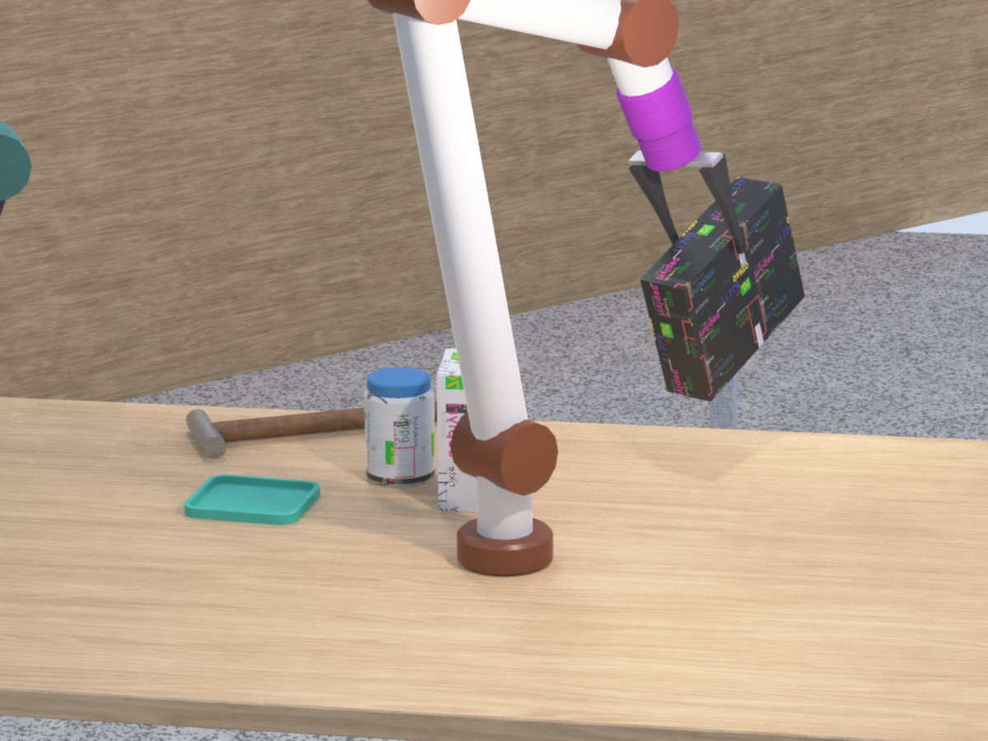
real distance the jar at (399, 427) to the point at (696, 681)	0.64 metres
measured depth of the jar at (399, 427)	3.72 metres
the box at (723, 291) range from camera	3.58 metres
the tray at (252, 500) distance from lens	3.70 metres
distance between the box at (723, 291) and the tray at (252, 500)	0.58 metres
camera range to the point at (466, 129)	3.31 metres
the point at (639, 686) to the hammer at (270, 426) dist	0.85 metres
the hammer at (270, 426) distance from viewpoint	3.90 metres
